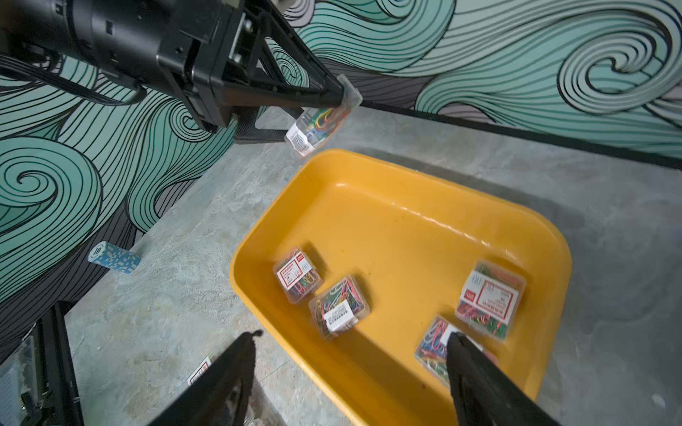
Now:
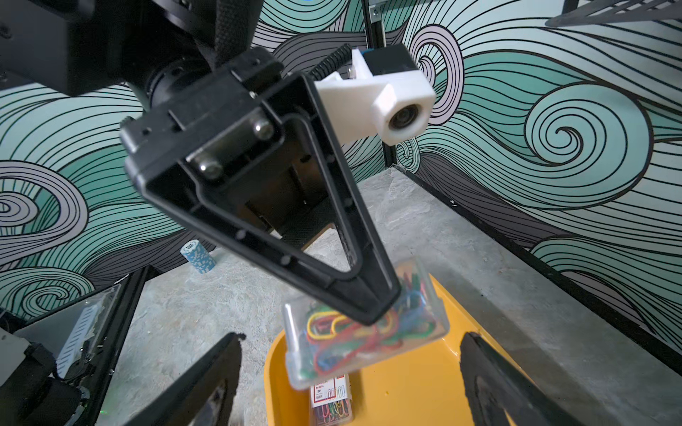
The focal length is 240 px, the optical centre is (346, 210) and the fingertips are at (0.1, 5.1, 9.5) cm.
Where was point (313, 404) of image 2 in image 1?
[287, 288]
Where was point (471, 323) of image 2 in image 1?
[390, 166]
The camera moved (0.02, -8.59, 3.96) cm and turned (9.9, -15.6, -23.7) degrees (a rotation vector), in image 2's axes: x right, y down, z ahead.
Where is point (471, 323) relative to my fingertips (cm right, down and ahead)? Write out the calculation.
Match in image 1: (390, 166)
Lens distortion: small, but non-square pixels can throw off triangulation
Depth ≈ 27.8 cm
Right of the camera ≈ 14.5 cm
Down from the camera ≈ 12.3 cm
From the fingertips = (right, down, depth) - fingertips = (14.5, 12.3, 27.8) - (0.1, 5.1, 9.5) = (14.4, 7.2, 18.3) cm
Between the fingers? no
